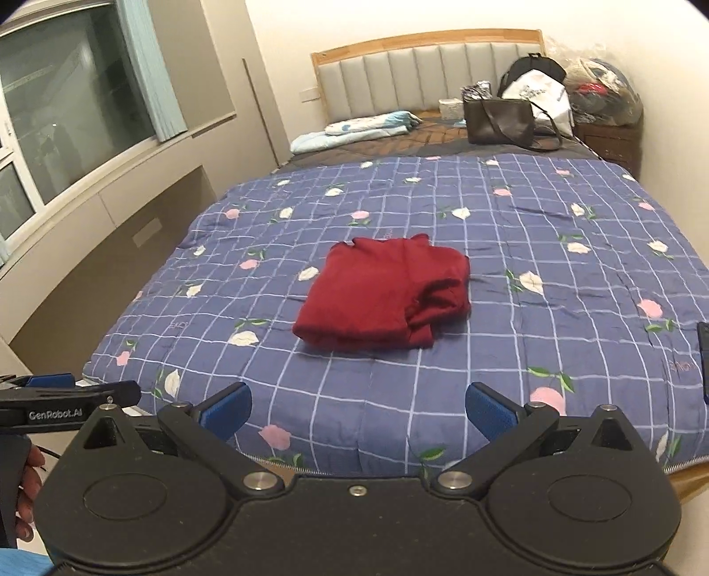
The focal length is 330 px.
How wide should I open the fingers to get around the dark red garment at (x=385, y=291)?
around 0.255 meters
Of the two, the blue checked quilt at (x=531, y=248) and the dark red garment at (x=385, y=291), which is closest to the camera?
the dark red garment
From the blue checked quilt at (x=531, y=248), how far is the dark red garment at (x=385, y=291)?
around 0.325 meters
